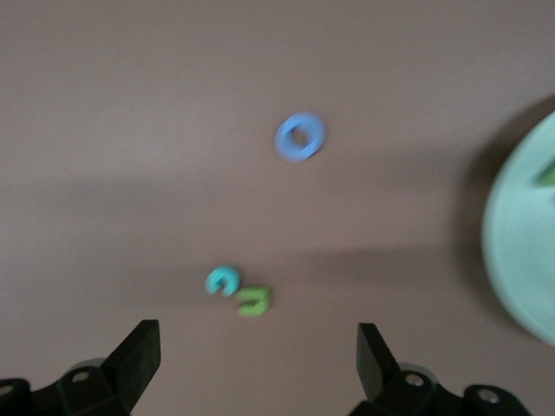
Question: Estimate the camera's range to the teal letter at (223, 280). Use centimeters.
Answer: Its depth is about 29.2 cm.

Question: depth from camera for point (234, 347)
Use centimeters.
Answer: About 30.4 cm.

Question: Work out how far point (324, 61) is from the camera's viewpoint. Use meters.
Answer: I'd say 0.254 m.

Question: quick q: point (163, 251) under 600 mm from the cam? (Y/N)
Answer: Y.

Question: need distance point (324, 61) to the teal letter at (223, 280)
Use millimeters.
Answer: Looks like 197 mm.

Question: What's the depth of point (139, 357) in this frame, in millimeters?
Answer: 129 mm or so.

